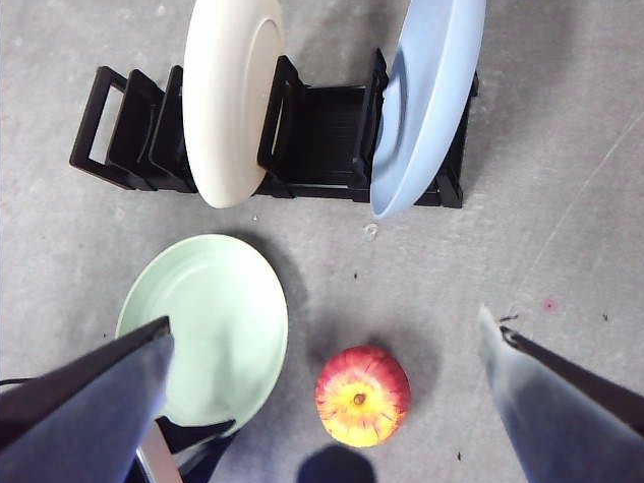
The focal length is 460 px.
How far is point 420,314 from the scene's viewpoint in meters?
0.384

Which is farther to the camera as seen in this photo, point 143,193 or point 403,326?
point 143,193

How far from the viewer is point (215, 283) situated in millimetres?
475

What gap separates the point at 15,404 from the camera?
0.081 m

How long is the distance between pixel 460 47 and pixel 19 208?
0.627m

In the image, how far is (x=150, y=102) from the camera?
0.528m

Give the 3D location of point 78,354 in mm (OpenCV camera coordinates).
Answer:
(-275, 128, 527)

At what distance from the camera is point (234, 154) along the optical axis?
34.1 cm

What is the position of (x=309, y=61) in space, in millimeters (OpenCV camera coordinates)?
(-13, -196, 499)

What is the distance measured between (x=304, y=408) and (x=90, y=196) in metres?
0.387

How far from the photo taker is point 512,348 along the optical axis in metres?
0.112

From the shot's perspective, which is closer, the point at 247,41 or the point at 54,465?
the point at 54,465

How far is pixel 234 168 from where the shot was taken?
34.8 centimetres

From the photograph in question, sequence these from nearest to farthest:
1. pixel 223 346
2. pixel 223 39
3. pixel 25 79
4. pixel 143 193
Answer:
pixel 223 39 → pixel 223 346 → pixel 143 193 → pixel 25 79

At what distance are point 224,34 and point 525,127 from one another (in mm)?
253

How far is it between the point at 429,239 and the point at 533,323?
4.14 inches

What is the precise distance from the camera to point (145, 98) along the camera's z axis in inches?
20.57

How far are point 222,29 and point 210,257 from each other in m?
0.245

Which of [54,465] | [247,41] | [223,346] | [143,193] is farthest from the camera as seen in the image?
[143,193]

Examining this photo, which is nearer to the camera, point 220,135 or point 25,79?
point 220,135

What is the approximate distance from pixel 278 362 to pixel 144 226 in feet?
0.788

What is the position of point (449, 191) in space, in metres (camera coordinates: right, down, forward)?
(0.099, -0.039, 0.357)

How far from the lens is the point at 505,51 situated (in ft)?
1.343
